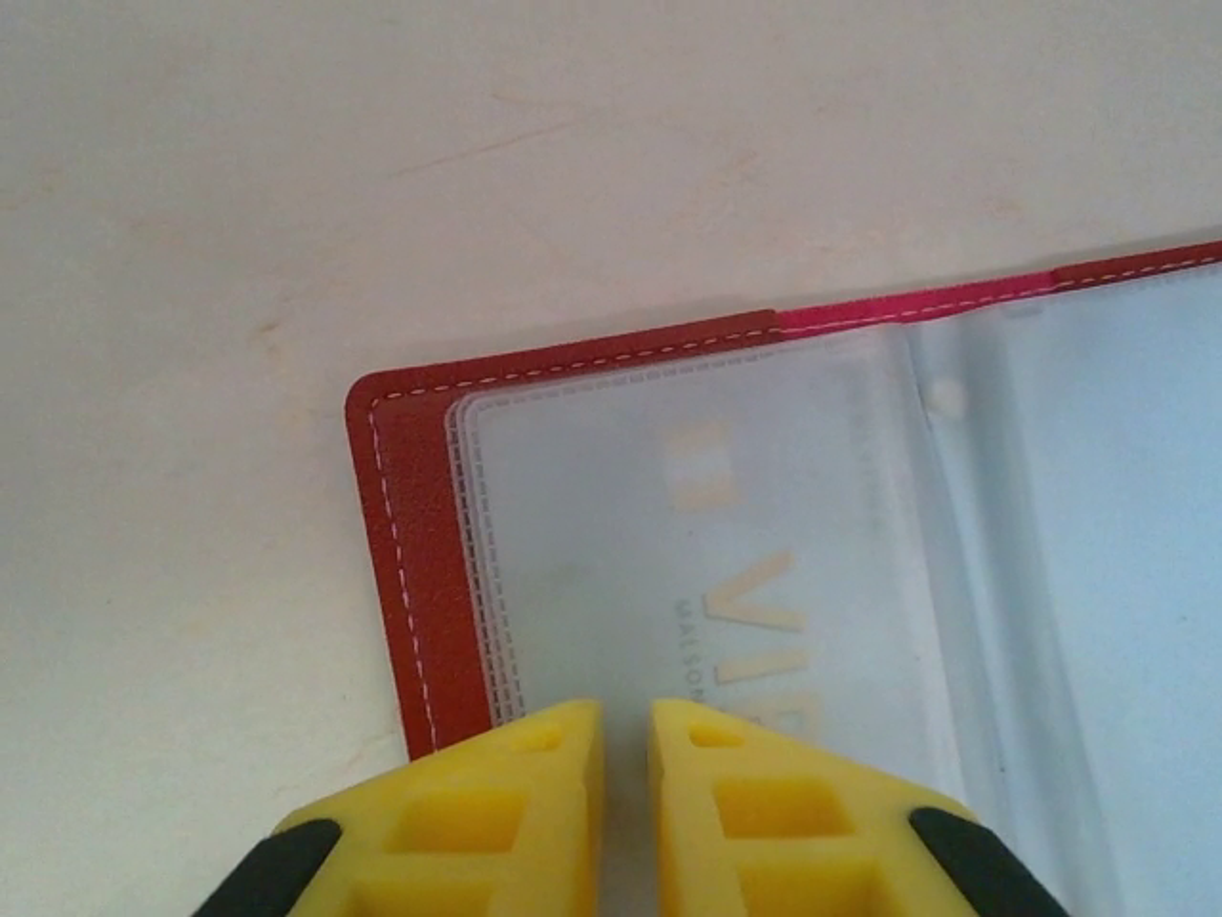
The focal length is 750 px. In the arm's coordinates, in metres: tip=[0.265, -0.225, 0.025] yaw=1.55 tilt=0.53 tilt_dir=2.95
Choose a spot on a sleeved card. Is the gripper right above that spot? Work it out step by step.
Sleeved card: at (766, 612)
Where the gripper would land: (617, 717)
Error right in the picture ≈ 0.022 m
Error up in the picture ≈ 0.014 m
Picture right, in the arm's axes = (cos(yaw), sin(yaw)) = (cos(1.55), sin(1.55)) = (0.021, 1.000)
Picture up, in the arm's axes = (-sin(yaw), cos(yaw)) = (-1.000, 0.021)
Move = error right · picture right + error up · picture up = 0.022 · (0.021, 1.000) + 0.014 · (-1.000, 0.021) = (-0.014, 0.022) m
Goal = tip + move = (0.265, -0.225) + (-0.014, 0.022) = (0.251, -0.203) m
Distance to move = √((-0.014)² + 0.022²) = 0.026 m
Lined up (within 0.02 m)? 0.026 ≥ 0.02, so no
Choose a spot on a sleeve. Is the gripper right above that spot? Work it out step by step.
Sleeve: at (573, 554)
Where the gripper would land: (617, 717)
Error right in the picture ≈ -0.005 m
Error up in the picture ≈ 0.023 m
Picture right, in the arm's axes = (cos(yaw), sin(yaw)) = (cos(1.55), sin(1.55)) = (0.021, 1.000)
Picture up, in the arm's axes = (-sin(yaw), cos(yaw)) = (-1.000, 0.021)
Move = error right · picture right + error up · picture up = -0.005 · (0.021, 1.000) + 0.023 · (-1.000, 0.021) = (-0.023, -0.005) m
Goal = tip + move = (0.265, -0.225) + (-0.023, -0.005) = (0.242, -0.230) m
Distance to move = √((-0.023)² + (-0.005)²) = 0.024 m
Lined up (within 0.02 m)? 0.024 ≥ 0.02, so no
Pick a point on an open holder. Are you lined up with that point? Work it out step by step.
Open holder: at (405, 574)
Where the gripper would land: (617, 717)
Error right in the picture ≈ -0.028 m
Error up in the picture ≈ 0.020 m
Picture right, in the arm's axes = (cos(yaw), sin(yaw)) = (cos(1.55), sin(1.55)) = (0.021, 1.000)
Picture up, in the arm's axes = (-sin(yaw), cos(yaw)) = (-1.000, 0.021)
Move = error right · picture right + error up · picture up = -0.028 · (0.021, 1.000) + 0.020 · (-1.000, 0.021) = (-0.021, -0.028) m
Goal = tip + move = (0.265, -0.225) + (-0.021, -0.028) = (0.244, -0.253) m
Distance to move = √((-0.021)² + (-0.028)²) = 0.035 m
Lined up (within 0.02 m)? 0.035 ≥ 0.02, so no
